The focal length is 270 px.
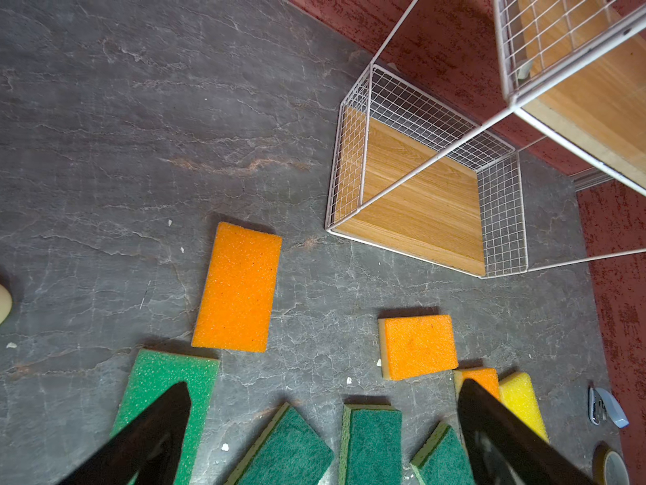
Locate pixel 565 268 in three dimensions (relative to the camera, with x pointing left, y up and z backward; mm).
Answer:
(-542, -54, -607)

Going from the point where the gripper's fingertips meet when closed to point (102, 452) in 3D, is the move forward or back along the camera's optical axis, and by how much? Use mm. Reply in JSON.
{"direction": "back", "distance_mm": 28}

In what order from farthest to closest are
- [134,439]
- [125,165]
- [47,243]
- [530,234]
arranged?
[530,234]
[125,165]
[47,243]
[134,439]

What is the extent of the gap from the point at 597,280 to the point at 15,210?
1062 millimetres

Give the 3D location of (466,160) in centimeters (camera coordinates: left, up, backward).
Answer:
(-27.2, 14.5, -51.3)

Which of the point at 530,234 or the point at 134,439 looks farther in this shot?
the point at 530,234

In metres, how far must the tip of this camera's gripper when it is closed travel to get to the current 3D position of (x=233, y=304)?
0.201

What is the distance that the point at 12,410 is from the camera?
0.207 m

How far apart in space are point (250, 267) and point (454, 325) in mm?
325

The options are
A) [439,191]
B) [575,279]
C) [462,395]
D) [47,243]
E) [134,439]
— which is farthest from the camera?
[575,279]

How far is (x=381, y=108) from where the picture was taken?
1.461 ft

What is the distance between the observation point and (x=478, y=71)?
51.3 centimetres

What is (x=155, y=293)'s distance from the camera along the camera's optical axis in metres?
0.264

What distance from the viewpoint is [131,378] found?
0.225 metres

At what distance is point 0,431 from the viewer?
202 mm

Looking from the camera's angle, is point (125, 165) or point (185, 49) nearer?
point (125, 165)

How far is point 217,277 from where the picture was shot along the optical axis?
27.3 centimetres

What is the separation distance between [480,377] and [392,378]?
157 millimetres

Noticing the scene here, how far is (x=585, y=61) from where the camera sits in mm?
127

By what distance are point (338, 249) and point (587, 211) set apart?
792 millimetres

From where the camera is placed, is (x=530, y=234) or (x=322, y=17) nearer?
(x=322, y=17)

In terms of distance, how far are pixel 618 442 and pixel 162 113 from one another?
0.952 meters

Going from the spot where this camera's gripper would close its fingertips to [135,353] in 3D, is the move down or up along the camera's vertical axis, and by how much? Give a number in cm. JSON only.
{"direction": "down", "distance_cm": 4.3}

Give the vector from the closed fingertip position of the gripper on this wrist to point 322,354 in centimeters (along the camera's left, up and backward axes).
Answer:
(0.0, -7.3, -22.8)

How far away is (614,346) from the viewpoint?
0.631 metres

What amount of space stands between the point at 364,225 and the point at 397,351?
0.514 feet

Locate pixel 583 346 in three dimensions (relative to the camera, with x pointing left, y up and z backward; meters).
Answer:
(-0.545, -0.202, -0.569)
